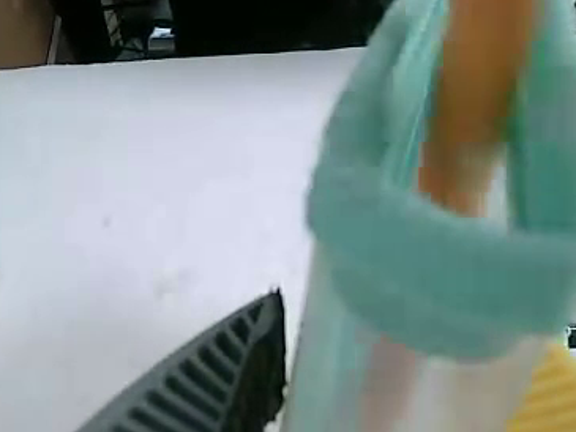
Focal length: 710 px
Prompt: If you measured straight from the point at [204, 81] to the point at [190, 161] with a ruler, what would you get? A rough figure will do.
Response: Around 3 in.

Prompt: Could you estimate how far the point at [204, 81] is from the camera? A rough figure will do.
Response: Around 19 in.

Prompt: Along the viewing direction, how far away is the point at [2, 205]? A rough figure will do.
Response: Around 15 in.

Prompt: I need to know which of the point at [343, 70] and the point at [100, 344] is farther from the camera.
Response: The point at [343, 70].

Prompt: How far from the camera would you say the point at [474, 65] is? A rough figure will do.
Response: Around 3 in.

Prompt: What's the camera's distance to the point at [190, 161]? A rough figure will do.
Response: Around 16 in.

